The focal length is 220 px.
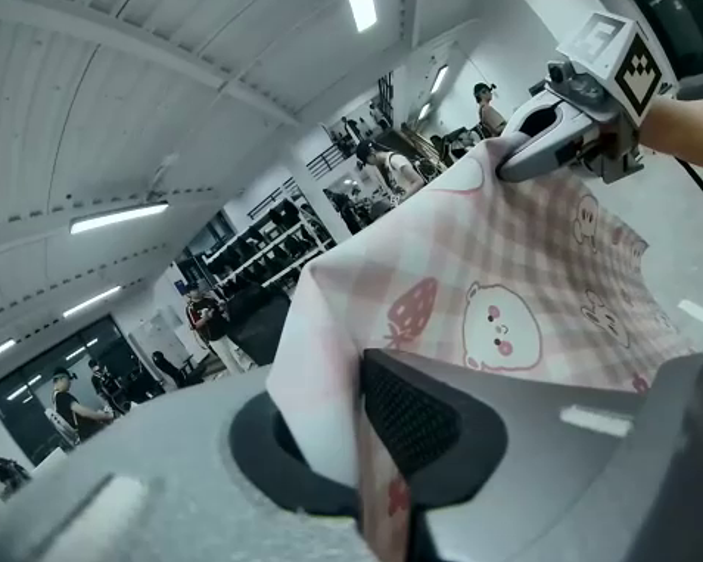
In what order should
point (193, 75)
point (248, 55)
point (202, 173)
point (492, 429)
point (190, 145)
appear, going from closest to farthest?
point (492, 429) < point (193, 75) < point (248, 55) < point (190, 145) < point (202, 173)

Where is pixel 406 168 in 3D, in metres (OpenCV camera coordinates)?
(0.459, -0.926, 1.672)

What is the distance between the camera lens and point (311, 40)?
4.517ft

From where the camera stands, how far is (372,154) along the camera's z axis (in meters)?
1.787

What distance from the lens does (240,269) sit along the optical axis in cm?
320.0

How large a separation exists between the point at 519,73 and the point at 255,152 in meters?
4.246

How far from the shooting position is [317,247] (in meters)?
2.911

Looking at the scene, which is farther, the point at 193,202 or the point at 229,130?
the point at 193,202

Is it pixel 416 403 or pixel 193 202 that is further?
pixel 193 202

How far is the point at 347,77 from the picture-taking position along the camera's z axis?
2.254 meters

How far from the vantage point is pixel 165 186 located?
2245 millimetres

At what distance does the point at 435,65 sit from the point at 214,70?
4262mm

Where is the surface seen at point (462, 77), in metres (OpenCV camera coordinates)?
(2.262, -4.001, 3.053)

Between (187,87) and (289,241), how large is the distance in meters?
2.066

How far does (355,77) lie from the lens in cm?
224.7

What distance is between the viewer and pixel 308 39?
1337 millimetres

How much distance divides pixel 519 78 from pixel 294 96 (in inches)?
132.40

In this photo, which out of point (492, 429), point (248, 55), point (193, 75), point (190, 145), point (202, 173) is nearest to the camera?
point (492, 429)

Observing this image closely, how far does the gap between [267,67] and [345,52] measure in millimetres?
1013

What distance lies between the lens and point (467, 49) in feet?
7.597

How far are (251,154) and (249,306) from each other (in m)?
2.686

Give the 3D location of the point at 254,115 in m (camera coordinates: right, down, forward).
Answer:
(-1.203, -1.949, 2.109)

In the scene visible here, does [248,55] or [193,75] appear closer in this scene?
[193,75]
